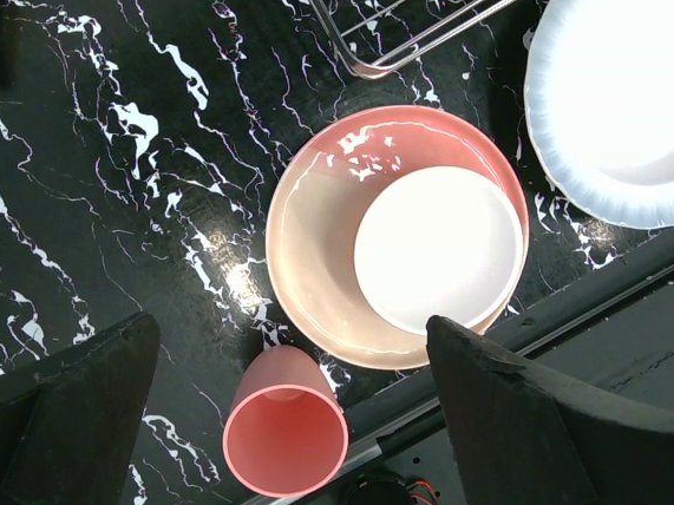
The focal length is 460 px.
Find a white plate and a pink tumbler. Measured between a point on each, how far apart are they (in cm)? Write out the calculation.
White plate: at (601, 67), depth: about 33.7 cm
Pink tumbler: at (287, 433), depth: about 33.4 cm
Offset in the image plane: about 35.5 cm
Depth offset = 33.7 - 33.4 = 0.3 cm
Total distance = sqrt(offset in the image plane^2 + depth offset^2) = sqrt(35.5^2 + 0.3^2) = 35.5 cm
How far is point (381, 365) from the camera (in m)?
0.378
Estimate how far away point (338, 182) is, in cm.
35.6
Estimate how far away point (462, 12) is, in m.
0.344
